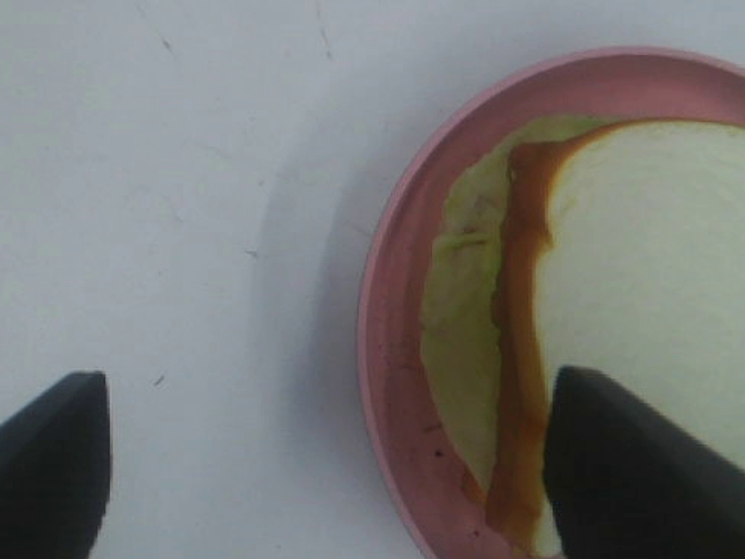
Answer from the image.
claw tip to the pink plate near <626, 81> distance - 20.3 centimeters.
